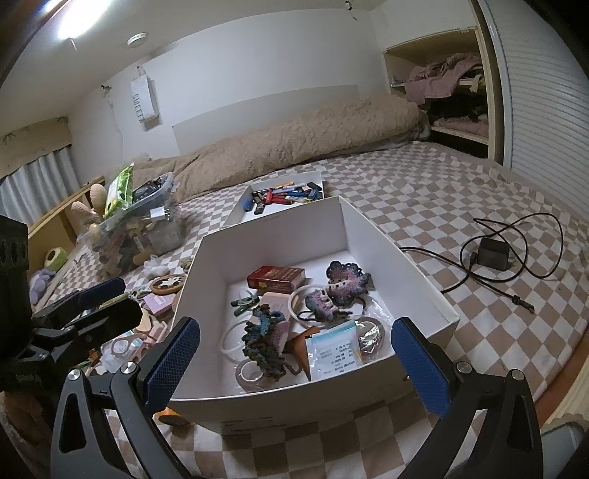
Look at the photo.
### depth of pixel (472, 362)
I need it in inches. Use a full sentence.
The camera is separated from pixel (472, 362) by 7.4 in.

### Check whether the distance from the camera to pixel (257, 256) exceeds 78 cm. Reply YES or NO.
NO

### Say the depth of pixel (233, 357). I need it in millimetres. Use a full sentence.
The camera sees pixel (233, 357) at a depth of 293 mm.

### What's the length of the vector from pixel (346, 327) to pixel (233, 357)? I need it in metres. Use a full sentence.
Going straight from pixel (346, 327) to pixel (233, 357) covers 0.166 m.

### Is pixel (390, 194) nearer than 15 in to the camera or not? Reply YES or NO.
NO

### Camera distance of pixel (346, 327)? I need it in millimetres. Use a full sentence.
Pixel (346, 327) lies at roughly 254 mm from the camera.

